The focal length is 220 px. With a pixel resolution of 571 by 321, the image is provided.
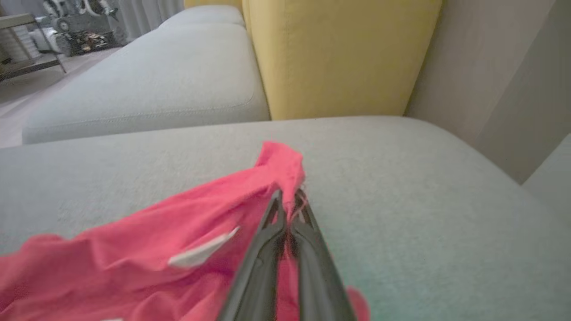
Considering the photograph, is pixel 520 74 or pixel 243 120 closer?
pixel 520 74

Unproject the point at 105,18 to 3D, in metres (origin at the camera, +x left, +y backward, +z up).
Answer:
(2.084, -2.417, 1.852)

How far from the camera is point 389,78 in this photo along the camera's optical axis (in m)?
0.433

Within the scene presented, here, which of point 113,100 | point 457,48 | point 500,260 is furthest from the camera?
point 113,100

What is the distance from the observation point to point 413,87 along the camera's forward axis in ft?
1.577

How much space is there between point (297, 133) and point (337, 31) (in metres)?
0.198

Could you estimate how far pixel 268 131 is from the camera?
0.325 metres

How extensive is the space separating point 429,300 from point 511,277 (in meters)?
0.077

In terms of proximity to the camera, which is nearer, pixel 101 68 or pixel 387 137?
pixel 387 137

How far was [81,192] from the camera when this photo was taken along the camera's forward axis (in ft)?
0.724

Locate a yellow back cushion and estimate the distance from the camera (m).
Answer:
(338, 53), 0.387 m

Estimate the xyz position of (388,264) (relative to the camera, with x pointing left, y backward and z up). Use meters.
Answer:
(-0.080, -0.171, -0.067)

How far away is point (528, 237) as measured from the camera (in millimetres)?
191

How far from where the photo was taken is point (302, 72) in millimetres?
409

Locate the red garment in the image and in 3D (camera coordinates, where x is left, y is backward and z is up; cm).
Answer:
(178, 231), at (7.1, -14.5, -3.5)

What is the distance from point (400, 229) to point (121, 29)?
368.9cm

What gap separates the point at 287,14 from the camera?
0.355 meters

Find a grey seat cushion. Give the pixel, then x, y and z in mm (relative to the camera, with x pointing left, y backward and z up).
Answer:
(423, 200), at (-139, -220, -23)

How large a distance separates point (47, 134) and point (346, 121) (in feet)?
2.003

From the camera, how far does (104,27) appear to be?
8.014 ft
